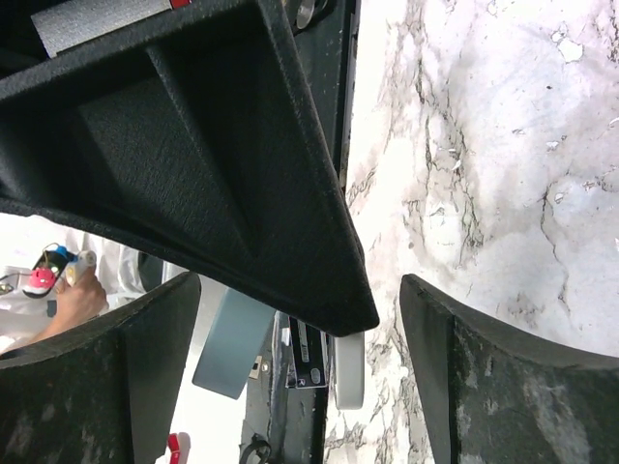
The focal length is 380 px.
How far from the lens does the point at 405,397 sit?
0.225 meters

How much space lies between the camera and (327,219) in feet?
0.278

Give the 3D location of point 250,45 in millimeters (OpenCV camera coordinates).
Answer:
(-12, -36, 72)

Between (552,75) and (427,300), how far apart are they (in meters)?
0.129

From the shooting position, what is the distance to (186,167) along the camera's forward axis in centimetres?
8.0

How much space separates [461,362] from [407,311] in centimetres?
5.0

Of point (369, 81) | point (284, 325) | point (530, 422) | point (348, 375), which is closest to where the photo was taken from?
point (530, 422)

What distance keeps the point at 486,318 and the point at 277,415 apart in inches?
11.80

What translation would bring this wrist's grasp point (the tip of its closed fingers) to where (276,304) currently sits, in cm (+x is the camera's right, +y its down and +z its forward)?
(-0.3, -0.3, -5.6)

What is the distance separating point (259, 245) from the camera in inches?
3.42

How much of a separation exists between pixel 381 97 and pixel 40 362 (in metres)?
0.251

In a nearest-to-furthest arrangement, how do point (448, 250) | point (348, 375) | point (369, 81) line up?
point (348, 375) < point (448, 250) < point (369, 81)

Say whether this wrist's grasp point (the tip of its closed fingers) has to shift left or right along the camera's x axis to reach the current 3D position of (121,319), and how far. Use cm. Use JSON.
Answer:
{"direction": "left", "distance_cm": 4.4}

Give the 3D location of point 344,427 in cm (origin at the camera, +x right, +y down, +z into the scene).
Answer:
(2.3, 13.8, 26.9)

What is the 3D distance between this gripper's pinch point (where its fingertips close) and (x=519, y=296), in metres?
0.105

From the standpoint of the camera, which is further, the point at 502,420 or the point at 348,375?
the point at 348,375

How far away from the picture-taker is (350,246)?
88mm

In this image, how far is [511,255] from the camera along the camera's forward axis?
179 millimetres

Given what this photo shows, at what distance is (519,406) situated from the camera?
0.207 feet

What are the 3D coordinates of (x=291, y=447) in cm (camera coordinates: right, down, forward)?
(-1.8, 18.4, 32.7)

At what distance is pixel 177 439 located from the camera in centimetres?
60.2

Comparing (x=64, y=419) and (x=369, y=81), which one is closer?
(x=64, y=419)

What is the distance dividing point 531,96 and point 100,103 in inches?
7.13

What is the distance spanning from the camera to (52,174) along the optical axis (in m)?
0.078

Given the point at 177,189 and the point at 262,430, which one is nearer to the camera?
the point at 177,189

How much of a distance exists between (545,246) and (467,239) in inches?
1.56

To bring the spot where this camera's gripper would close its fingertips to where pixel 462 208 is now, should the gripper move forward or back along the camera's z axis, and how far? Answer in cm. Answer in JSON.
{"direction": "forward", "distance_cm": 5.4}
